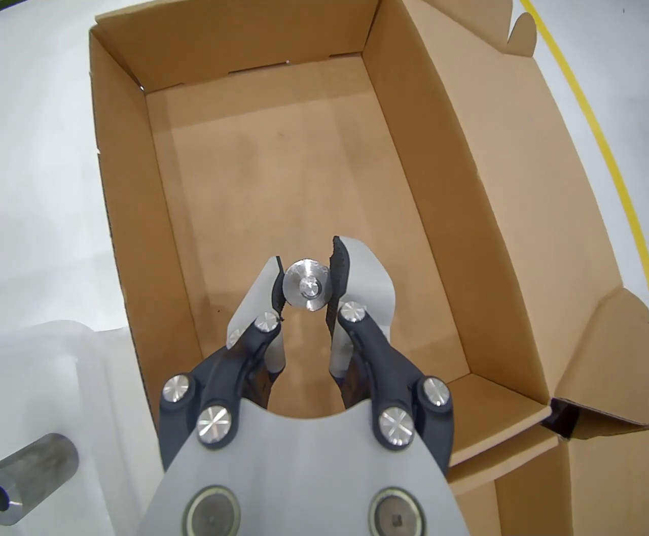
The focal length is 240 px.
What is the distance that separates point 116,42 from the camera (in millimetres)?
154

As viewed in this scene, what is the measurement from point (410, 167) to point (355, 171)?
47mm

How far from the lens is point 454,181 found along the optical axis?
16.6 centimetres

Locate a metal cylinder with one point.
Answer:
[35,474]

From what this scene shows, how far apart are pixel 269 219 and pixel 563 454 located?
0.258 m

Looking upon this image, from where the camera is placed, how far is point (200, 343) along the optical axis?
18.0 cm

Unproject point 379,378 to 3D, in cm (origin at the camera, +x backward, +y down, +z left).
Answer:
(-6.9, 3.5, -1.8)

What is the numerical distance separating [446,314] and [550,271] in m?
0.079

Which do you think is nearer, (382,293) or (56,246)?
(382,293)

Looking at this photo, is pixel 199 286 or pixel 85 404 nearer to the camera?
pixel 85 404

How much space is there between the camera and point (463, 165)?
0.156m

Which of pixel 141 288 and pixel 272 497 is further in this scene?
pixel 141 288

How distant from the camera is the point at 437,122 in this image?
0.166 metres

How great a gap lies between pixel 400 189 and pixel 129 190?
20.2 centimetres

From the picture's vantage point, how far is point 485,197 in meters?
0.147

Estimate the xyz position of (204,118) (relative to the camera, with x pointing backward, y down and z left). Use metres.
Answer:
(-0.203, -0.120, 0.097)

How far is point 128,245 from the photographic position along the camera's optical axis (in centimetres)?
13.3

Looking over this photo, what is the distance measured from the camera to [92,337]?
0.308 feet
